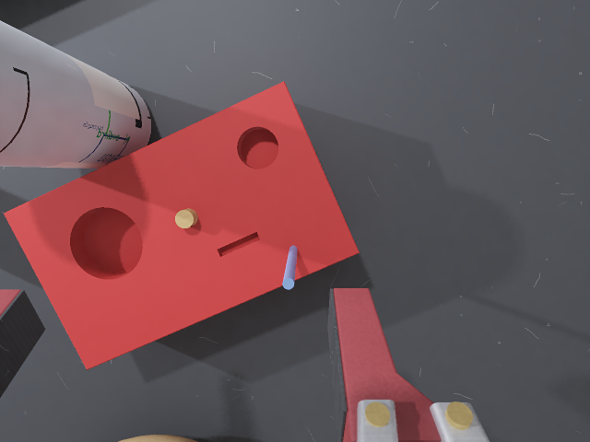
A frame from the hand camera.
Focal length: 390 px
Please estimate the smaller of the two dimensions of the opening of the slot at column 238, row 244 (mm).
4 mm

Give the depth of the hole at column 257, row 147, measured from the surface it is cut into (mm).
11 mm

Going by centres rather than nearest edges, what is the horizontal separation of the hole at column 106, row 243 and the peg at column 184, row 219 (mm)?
44 mm

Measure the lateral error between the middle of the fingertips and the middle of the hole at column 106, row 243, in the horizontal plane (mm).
65 mm

